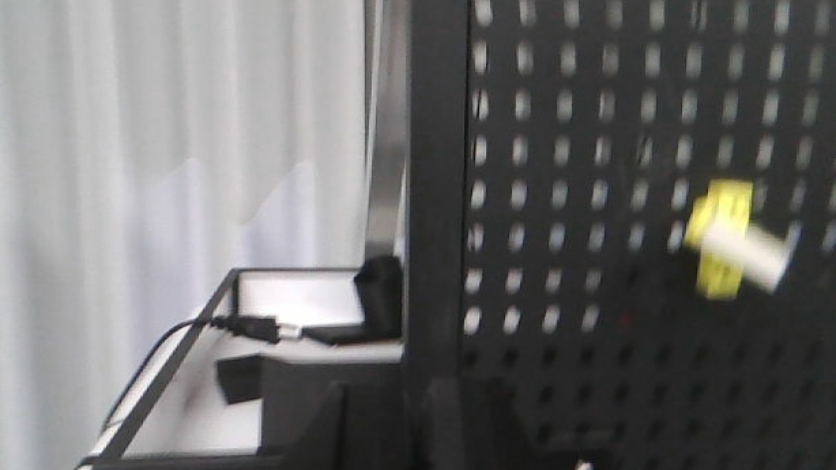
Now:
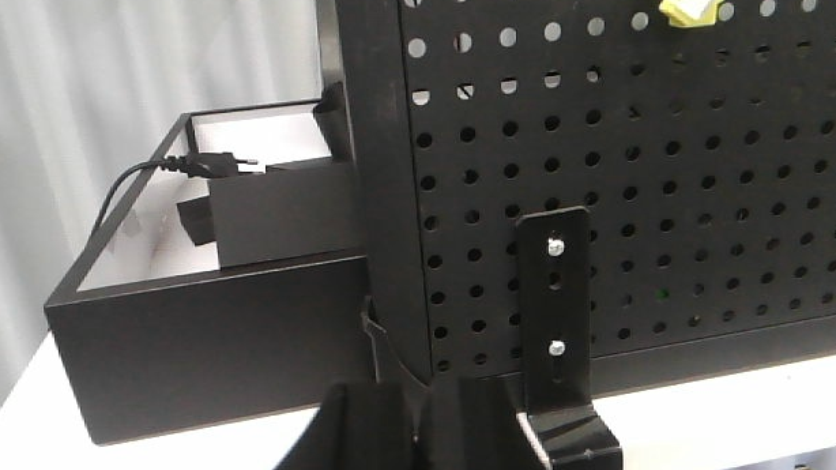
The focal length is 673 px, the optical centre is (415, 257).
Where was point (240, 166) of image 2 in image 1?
[281, 331]
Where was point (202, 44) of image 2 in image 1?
[256, 201]
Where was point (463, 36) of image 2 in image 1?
[514, 275]
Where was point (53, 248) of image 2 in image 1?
[76, 374]
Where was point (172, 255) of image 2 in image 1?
[203, 413]
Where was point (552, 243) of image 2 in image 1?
[581, 465]
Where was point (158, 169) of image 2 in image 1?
[207, 326]
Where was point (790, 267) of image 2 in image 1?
out of view
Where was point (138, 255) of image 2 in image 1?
[174, 413]
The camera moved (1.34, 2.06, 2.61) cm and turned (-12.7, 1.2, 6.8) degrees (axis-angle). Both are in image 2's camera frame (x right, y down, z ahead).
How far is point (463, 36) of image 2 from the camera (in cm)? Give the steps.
In image 1: (514, 275)
Lens distortion: small
Corrected for the turn = (514, 275) rotated by (12.7, -1.2, -6.8) degrees = (494, 113)
Shift in y = 113 − 36 = 77 px
Pixels from centre = 113 − 257 = -144 px
Depth = (focal length × move down − pixels from centre × move ahead) / shift = (673 × 2.06 − (-144) × 2.61) / 77 = (1386.38 − (-375.84)) / 77 = 1762.22 / 77 = 22.9 cm
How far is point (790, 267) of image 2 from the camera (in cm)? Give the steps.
In image 1: out of view, so can't triangulate
Estimated depth ≈ 28.9 cm
